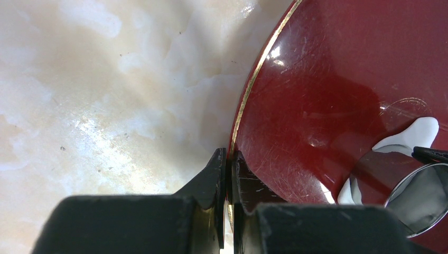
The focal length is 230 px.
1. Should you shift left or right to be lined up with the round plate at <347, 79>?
Right, I think.
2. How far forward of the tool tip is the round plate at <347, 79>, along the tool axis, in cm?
It's 4.2 centimeters.
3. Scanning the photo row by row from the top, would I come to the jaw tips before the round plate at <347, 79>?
No.
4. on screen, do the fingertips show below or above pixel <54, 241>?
The fingertips appear above pixel <54, 241> in the picture.
